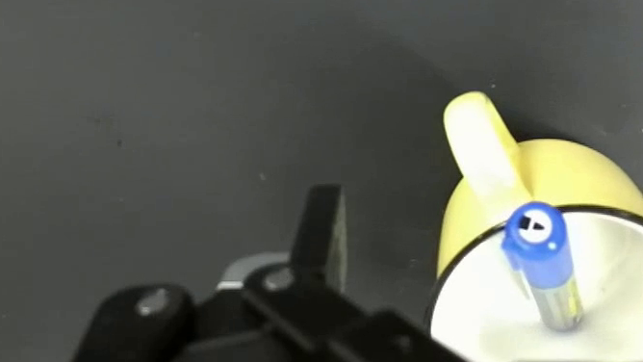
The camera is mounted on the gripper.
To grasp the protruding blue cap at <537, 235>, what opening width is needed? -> about 1.7 centimeters
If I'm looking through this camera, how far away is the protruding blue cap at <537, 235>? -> about 19.5 centimeters
